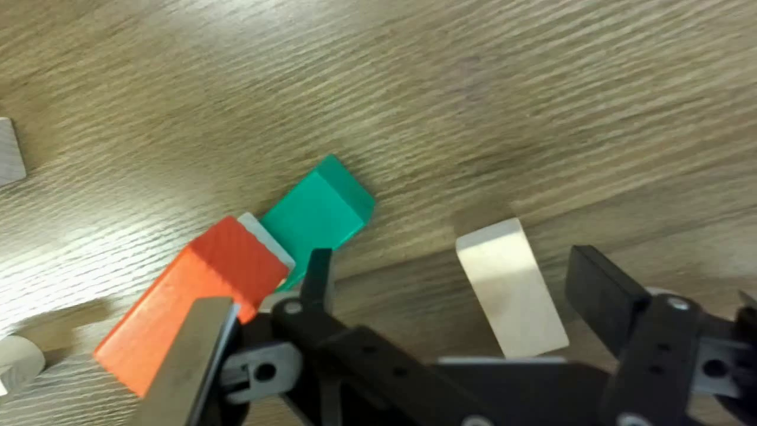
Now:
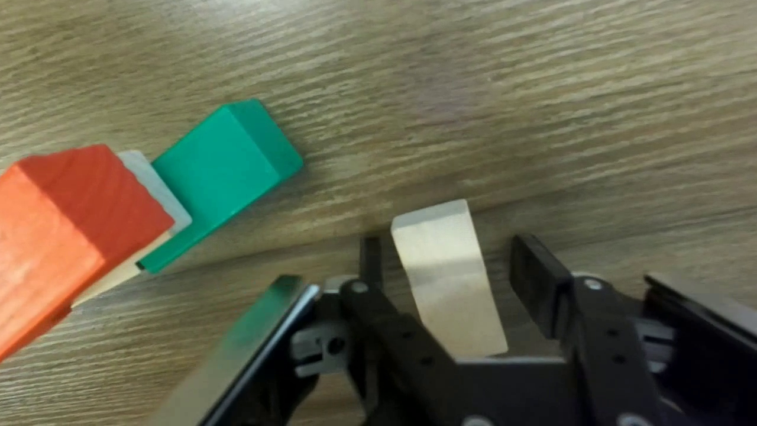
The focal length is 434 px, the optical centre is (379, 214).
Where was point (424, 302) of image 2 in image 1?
[491, 309]
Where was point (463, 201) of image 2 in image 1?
[516, 220]
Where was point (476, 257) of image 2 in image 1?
[533, 267]
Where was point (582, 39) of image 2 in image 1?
[607, 72]
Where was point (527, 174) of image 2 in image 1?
[570, 190]
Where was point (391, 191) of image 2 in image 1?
[451, 216]
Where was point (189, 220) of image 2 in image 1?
[294, 264]
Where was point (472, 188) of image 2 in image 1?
[523, 207]
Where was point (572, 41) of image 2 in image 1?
[598, 75]
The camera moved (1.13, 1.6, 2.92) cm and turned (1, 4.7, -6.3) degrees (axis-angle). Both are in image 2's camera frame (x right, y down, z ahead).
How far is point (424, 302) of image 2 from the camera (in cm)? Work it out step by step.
Match in image 1: (491, 309)
Lens distortion: small
Without the rotation = (491, 309) rotated by (-1, -4.7, 6.3) degrees = (443, 325)
Disparity in y = 325 - 302 = 23 px
Pixels from centre = 325 - 214 = 111 px
Depth = (focal length × move down - pixels from centre × move ahead) / disparity = (434 × 1.6 - 111 × 2.92) / 23 = (694.4 - 324.12) / 23 = 370.28 / 23 = 16.1 cm
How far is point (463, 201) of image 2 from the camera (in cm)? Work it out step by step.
Match in image 1: (516, 220)
Lens distortion: small
Without the rotation = (516, 220) rotated by (-1, -4.7, 6.3) degrees = (476, 240)
Disparity in y = 240 - 201 = 39 px
Pixels from centre = 240 - 214 = 26 px
Depth = (focal length × move down - pixels from centre × move ahead) / disparity = (434 × 1.6 - 26 × 2.92) / 39 = (694.4 - 75.92) / 39 = 618.48 / 39 = 15.9 cm
